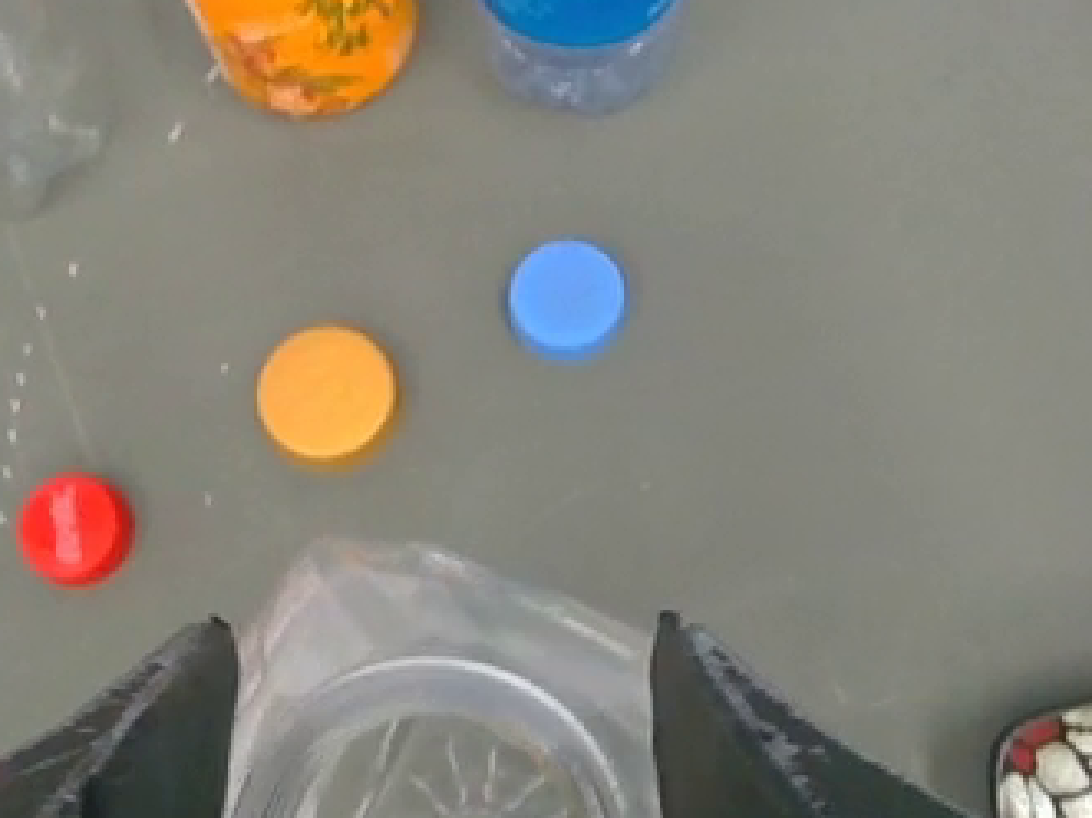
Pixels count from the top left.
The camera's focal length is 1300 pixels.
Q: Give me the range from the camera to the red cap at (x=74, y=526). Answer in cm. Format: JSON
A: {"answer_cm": 34.9}
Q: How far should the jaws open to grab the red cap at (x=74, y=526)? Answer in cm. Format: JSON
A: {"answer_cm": 3.1}
